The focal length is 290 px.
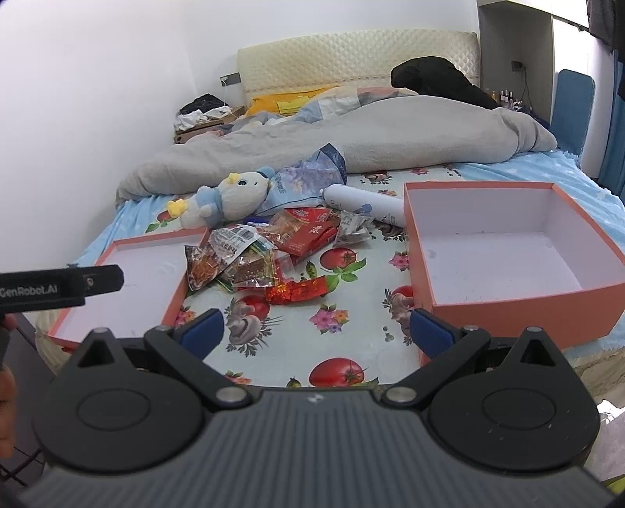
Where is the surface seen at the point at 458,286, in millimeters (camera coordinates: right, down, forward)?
(233, 76, 435)

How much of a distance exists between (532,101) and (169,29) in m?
2.858

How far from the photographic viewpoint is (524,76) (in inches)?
60.61

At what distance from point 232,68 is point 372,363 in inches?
93.97

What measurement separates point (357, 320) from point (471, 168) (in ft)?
2.077

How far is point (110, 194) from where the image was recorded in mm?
1268

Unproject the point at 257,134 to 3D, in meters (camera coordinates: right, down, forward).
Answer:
(-0.222, -0.395, 1.018)

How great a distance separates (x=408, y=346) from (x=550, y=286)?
0.962ft

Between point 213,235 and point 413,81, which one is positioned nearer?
point 213,235

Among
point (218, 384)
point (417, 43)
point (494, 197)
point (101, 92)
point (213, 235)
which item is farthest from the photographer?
point (417, 43)

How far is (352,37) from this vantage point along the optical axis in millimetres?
1695

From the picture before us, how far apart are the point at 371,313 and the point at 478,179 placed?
1.811 ft

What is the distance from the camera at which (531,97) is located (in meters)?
1.536

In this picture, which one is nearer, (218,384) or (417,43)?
(218,384)

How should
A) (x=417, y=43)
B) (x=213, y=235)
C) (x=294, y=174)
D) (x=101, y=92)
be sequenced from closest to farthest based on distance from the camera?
(x=213, y=235), (x=294, y=174), (x=101, y=92), (x=417, y=43)

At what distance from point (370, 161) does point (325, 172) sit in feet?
0.611

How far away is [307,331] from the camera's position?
1.350 feet

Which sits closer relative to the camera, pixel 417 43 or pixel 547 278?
pixel 547 278

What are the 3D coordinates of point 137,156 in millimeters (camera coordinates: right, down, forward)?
(-1105, -517, 1486)

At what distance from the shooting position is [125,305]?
0.491 metres

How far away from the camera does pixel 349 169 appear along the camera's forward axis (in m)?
0.826

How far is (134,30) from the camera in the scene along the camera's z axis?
123.4cm

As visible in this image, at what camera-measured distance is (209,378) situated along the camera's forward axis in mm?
60
